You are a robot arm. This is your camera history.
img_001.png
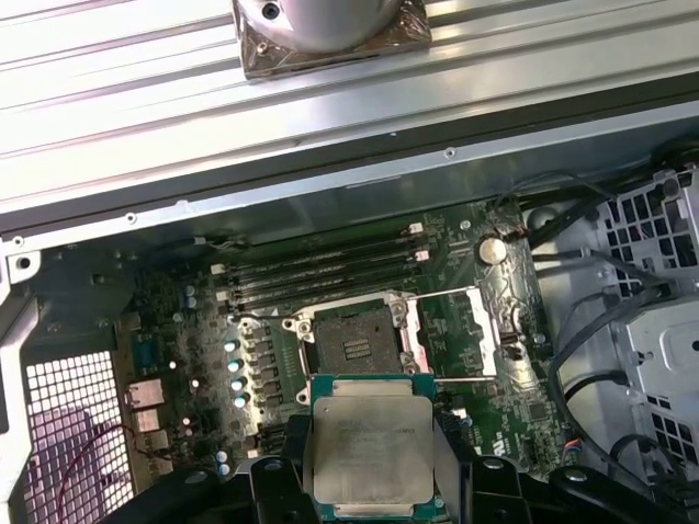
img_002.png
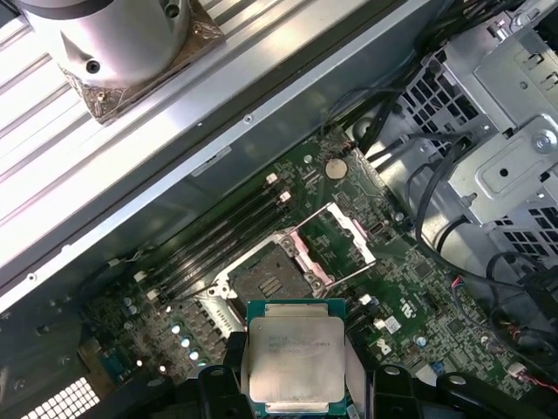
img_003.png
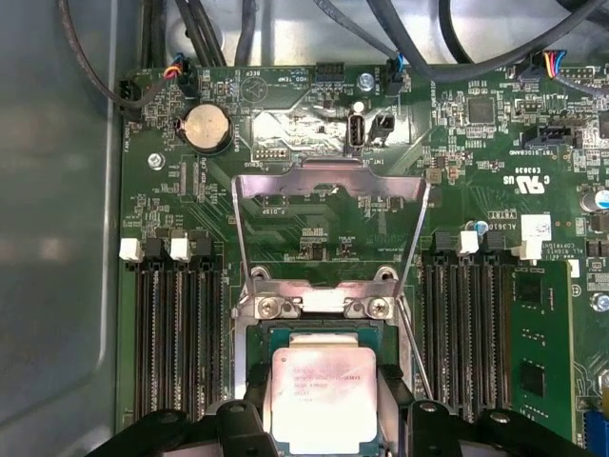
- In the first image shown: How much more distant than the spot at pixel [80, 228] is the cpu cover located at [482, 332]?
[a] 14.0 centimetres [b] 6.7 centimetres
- [a]
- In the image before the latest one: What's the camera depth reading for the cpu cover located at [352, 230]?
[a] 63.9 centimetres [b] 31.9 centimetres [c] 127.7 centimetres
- [b]
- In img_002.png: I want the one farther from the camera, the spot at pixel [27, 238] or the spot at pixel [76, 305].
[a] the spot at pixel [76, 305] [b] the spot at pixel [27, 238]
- [b]
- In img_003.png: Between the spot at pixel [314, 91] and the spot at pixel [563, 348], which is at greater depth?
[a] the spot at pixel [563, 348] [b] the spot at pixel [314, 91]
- [b]
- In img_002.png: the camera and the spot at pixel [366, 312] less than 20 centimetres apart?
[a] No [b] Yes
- [a]
